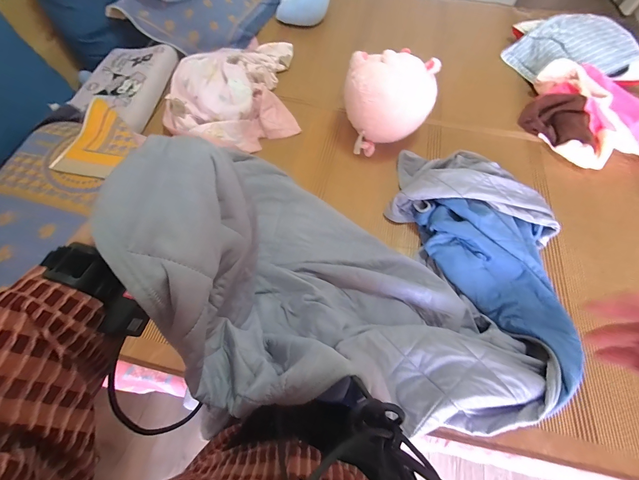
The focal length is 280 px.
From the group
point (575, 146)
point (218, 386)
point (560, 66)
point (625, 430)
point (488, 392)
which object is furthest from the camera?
point (560, 66)

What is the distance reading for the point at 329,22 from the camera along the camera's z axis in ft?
3.898

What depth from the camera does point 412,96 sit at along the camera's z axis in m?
0.748

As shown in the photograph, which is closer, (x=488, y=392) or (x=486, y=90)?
(x=488, y=392)

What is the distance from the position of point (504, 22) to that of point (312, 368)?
156.2 centimetres

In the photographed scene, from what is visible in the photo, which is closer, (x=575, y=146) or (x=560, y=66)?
(x=575, y=146)

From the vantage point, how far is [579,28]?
0.976m

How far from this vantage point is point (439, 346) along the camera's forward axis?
0.525 metres

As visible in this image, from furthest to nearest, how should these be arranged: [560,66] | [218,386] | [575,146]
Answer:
[560,66]
[575,146]
[218,386]

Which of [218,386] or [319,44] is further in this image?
[319,44]

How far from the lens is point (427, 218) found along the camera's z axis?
71.4 centimetres

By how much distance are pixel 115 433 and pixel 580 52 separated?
2.144m

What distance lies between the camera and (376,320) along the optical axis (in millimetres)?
618

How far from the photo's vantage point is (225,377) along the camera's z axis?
1.167 feet

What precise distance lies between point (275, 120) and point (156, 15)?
57.0 centimetres

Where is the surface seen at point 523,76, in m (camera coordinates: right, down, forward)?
(0.755, -0.602, 1.024)

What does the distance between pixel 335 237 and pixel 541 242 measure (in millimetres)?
542

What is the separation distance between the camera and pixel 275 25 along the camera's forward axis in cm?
115.6

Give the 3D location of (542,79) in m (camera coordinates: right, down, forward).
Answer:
(0.770, -0.553, 0.957)

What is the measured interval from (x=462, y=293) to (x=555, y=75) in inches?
34.47

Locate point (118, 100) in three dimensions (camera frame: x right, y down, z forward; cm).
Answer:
(-63.4, -44.0, 87.5)

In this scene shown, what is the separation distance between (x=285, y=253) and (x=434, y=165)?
49.8 centimetres

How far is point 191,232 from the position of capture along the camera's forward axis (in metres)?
0.268
